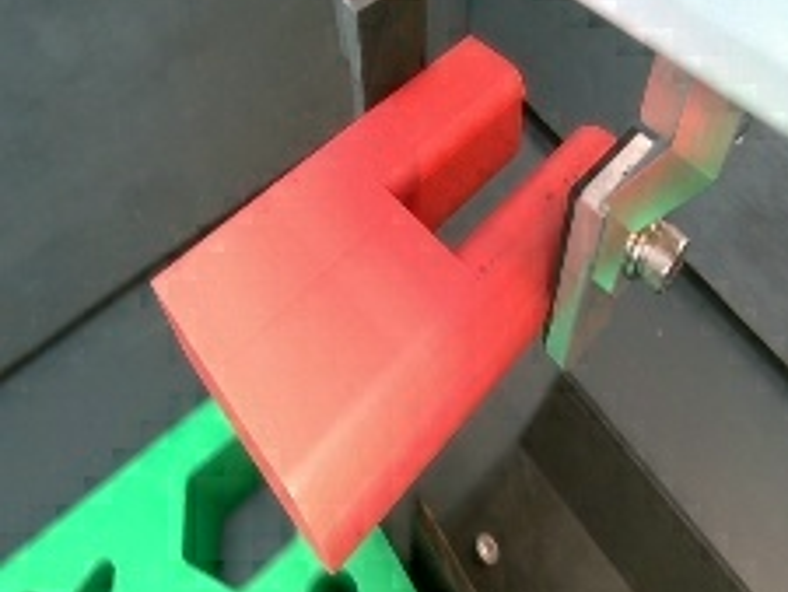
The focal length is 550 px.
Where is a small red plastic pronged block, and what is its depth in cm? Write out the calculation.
Pixel: (341, 341)
Endpoints: (237, 429), (609, 137)
Size in the image = √((609 − 237)² + (429 − 137)²) = 473 px
Physical size ≈ 10.9 cm
Depth = focal length × physical size ÷ size in the image = 550 × 10.9 ÷ 473 = 12.7 cm
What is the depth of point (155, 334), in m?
0.326
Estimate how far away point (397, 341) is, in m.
0.119
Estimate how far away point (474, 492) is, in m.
0.289
